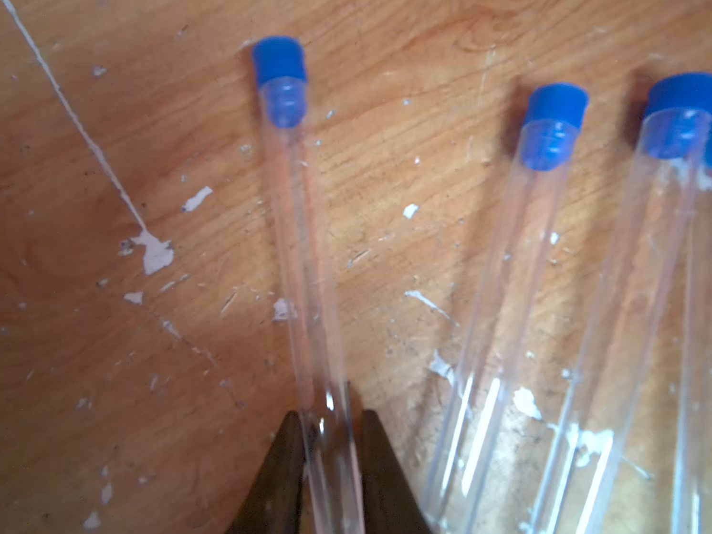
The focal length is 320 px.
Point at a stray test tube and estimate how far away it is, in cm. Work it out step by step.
Location: (628, 305)
Opposite edges: (593, 300), (660, 318)
Size in the image = sqrt((660 - 593)^2 + (318 - 300)^2) = 69 px
Physical size ≈ 2.2 cm
Distance = focal length * physical size / size in the image = 320 * 2.2 / 69 = 10.2 cm
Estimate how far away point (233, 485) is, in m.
0.094
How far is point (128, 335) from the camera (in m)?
0.097
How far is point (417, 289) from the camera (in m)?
0.100
